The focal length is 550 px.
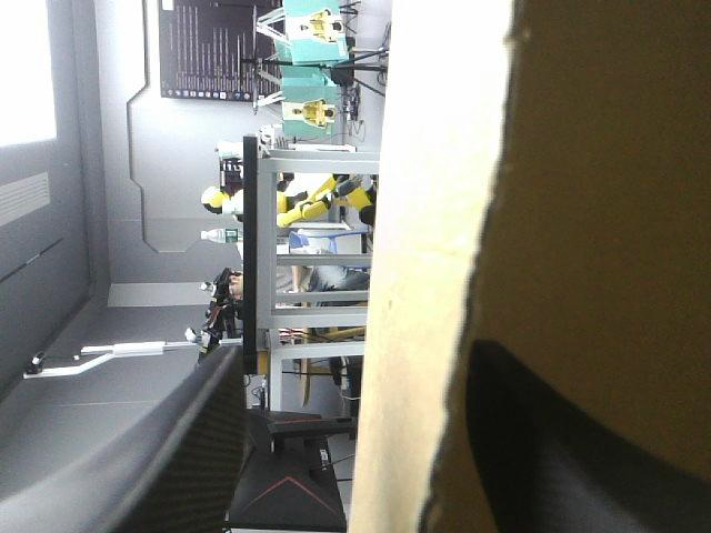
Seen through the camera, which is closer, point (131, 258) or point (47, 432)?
point (47, 432)

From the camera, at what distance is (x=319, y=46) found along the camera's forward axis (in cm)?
330.7

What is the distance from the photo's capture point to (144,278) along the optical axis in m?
5.56

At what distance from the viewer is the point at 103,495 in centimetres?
6.6

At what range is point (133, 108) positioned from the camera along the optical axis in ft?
16.69

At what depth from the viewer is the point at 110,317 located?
17.796ft

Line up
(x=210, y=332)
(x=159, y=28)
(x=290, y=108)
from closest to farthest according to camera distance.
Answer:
(x=210, y=332) < (x=290, y=108) < (x=159, y=28)

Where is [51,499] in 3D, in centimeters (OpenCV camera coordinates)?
(-3.5, 3.1, 6.5)

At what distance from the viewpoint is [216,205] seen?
138.00 inches

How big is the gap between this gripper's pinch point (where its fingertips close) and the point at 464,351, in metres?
0.03

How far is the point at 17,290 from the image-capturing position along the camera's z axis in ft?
13.76

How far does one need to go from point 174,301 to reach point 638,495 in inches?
232.44

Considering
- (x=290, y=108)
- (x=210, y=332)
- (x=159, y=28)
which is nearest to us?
(x=210, y=332)

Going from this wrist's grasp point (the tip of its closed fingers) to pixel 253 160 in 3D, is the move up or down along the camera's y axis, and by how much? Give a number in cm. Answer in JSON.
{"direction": "up", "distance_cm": 30.4}

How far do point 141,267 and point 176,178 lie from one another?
0.98 meters

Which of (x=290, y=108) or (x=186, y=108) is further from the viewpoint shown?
(x=186, y=108)

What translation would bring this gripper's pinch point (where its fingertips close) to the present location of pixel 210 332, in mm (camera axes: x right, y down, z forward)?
(-559, 341, 2067)

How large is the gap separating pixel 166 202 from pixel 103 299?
1.16 metres

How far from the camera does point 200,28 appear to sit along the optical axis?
5.06m

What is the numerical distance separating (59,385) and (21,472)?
85.8 cm

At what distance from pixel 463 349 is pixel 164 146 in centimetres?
549.9

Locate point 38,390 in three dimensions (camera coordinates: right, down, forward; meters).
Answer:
(-2.391, 1.162, 4.250)

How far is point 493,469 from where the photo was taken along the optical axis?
3.95 inches

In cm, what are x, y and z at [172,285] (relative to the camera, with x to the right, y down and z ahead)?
(-180.6, 47.8, 559.2)

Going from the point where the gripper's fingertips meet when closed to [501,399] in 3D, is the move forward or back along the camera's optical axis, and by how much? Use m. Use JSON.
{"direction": "back", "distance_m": 0.025}

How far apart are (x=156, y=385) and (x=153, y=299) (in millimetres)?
1423

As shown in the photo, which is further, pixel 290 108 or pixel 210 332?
pixel 290 108
